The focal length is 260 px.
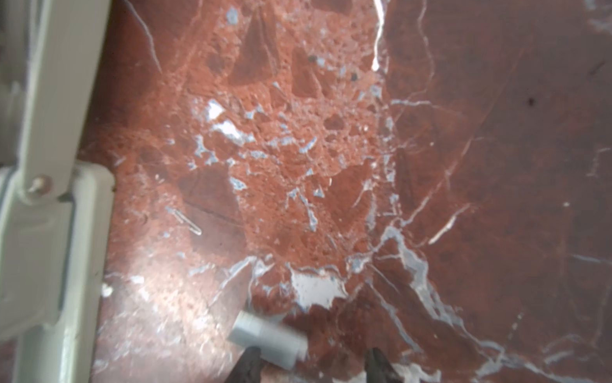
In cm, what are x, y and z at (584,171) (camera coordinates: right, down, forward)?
(10.6, -0.7, 9.9)

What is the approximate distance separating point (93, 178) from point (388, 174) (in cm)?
10.0

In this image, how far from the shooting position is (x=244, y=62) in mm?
95

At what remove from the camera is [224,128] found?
0.313 feet

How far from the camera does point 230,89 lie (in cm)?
9.5

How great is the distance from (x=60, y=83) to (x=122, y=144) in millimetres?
25

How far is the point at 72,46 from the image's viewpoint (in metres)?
0.07

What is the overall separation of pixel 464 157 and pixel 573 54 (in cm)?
5.2

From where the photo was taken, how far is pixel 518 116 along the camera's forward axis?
98 millimetres

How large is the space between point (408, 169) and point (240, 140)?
0.06 meters

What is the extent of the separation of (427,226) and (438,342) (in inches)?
1.72

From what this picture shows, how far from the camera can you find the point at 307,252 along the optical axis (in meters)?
0.10

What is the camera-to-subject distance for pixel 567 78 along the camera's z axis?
0.10m

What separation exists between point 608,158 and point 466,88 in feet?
0.20

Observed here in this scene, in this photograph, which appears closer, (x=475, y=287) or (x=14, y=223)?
(x=14, y=223)

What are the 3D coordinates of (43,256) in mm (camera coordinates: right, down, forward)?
(-79, 18, 79)

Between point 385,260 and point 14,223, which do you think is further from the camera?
point 385,260

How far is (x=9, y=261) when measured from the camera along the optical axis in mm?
69

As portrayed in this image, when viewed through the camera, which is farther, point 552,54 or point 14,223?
point 552,54

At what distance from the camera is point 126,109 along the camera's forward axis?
94 millimetres

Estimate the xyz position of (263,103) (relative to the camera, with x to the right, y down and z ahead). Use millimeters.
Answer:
(-15, -29, 96)
